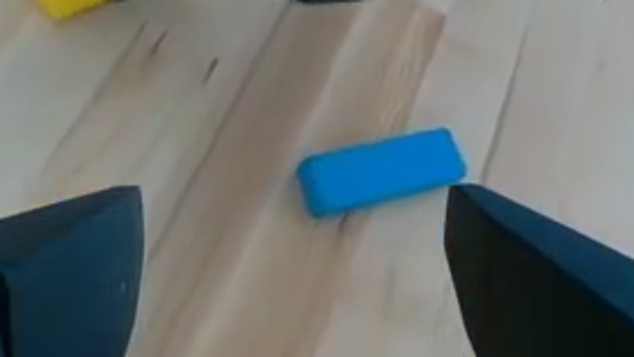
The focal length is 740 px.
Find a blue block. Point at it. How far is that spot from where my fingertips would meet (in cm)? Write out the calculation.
Where the fingertips would meet: at (295, 222), depth ≈ 11.0 cm
Blue block: at (353, 177), depth ≈ 32.0 cm
Forward = object depth - fingertip depth = 32.0 - 11.0 = 21.0 cm
Right of the fingertips ≈ 4.5 cm
Down from the fingertips ≈ 1.7 cm
Total distance = sqrt(forward^2 + right^2 + down^2) = sqrt(21.0^2 + 4.5^2 + 1.7^2) = 21.5 cm
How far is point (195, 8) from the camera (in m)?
0.35
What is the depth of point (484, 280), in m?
0.09
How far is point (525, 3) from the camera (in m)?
0.42
